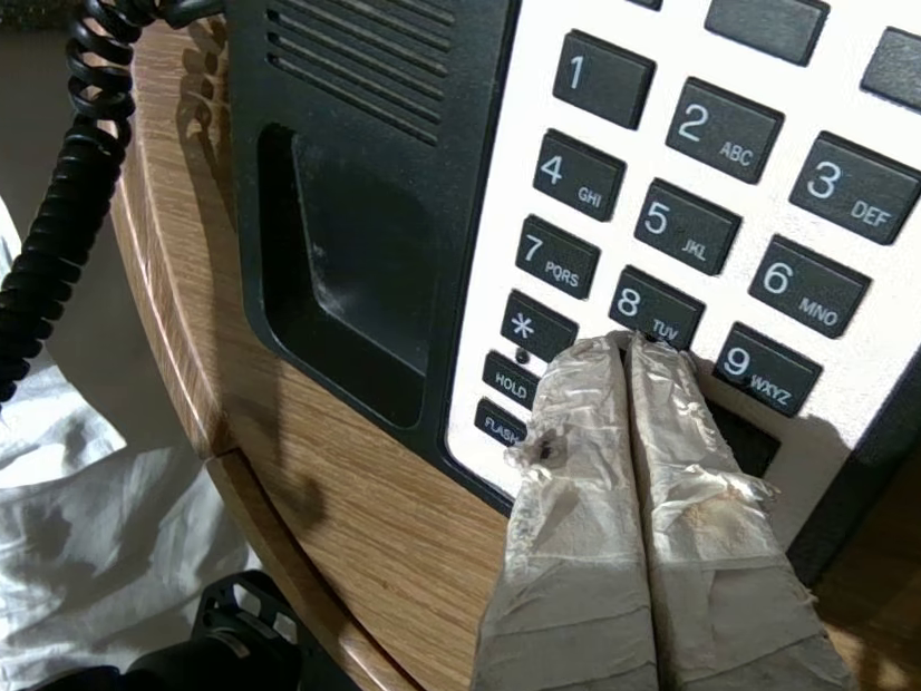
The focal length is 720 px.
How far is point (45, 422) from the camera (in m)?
0.487
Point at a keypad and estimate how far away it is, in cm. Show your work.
Pixel: (721, 132)
Opposite edges: (676, 112), (770, 150)
Size in pixels = √((770 − 676)² + (150 − 112)²) = 101 px
Real size ≈ 1.4 cm
Distance = focal length × real size / size in pixels = 720 × 1.4 / 101 = 10.0 cm
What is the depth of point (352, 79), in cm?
12.8
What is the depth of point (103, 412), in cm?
54.5
